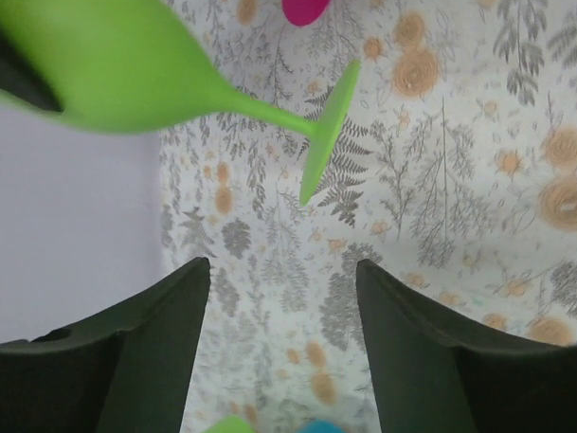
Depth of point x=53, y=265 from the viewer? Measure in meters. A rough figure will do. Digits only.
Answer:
0.56
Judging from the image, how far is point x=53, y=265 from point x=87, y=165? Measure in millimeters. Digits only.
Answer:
166
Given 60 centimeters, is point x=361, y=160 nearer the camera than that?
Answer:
yes
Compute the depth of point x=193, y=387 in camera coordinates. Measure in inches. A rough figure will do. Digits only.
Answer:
25
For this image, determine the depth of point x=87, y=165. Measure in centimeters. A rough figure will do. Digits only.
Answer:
59
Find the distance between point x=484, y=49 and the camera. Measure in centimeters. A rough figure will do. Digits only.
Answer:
31
